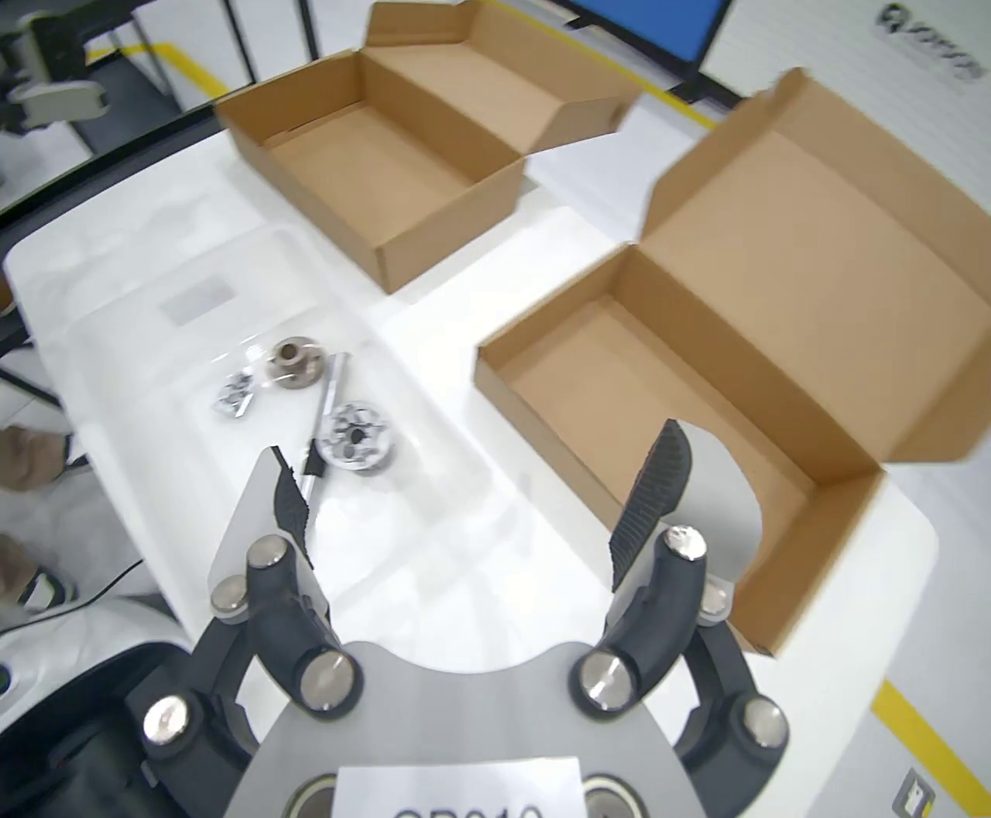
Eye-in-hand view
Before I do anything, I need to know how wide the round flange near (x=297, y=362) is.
54 mm.
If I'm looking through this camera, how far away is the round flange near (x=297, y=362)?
343 mm.
